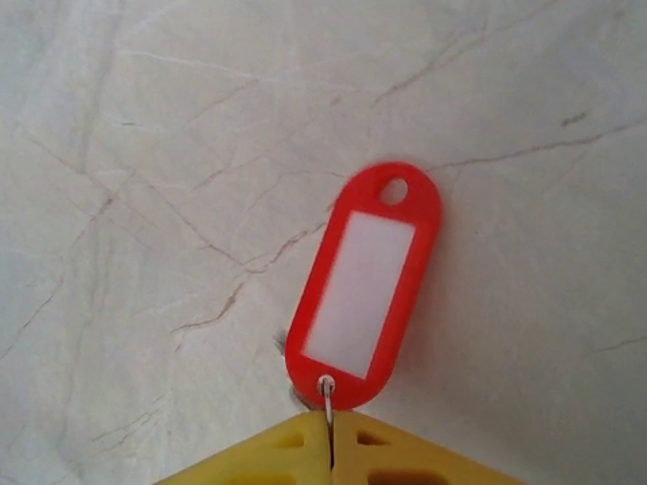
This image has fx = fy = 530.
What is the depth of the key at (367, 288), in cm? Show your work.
True span ~ 2.2 cm
Edge pixels: (310, 269), (415, 304)
Apparent span = sqrt((415 - 310)**2 + (304 - 269)**2) = 111 px
Depth = focal length * true span / apparent span = 530 * 2.2 / 111 = 10.5 cm
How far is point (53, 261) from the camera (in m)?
0.174
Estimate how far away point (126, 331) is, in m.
0.155
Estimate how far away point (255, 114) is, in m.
0.126
